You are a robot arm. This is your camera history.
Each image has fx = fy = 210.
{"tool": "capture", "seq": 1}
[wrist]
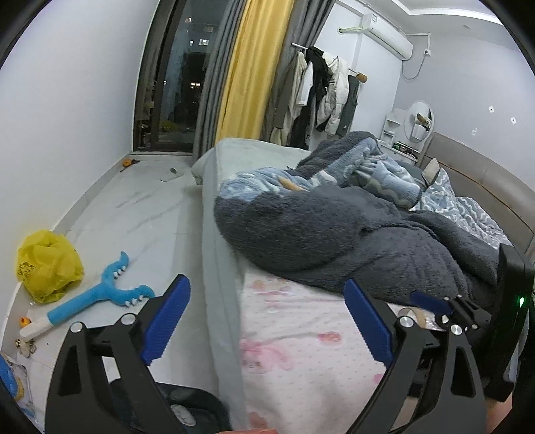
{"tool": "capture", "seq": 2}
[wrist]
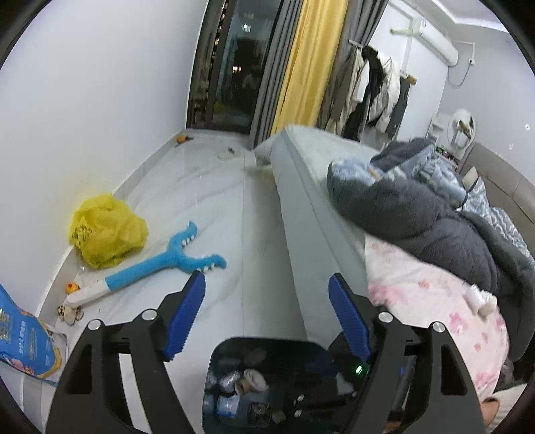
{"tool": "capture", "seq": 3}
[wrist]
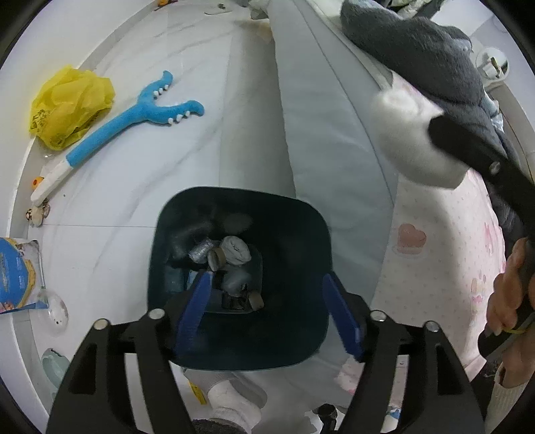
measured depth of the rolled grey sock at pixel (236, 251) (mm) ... 461
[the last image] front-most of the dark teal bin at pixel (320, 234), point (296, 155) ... dark teal bin at pixel (320, 234)
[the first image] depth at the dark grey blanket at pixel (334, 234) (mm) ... 265
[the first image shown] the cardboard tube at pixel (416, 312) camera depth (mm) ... 217
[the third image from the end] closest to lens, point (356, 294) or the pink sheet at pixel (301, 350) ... point (356, 294)
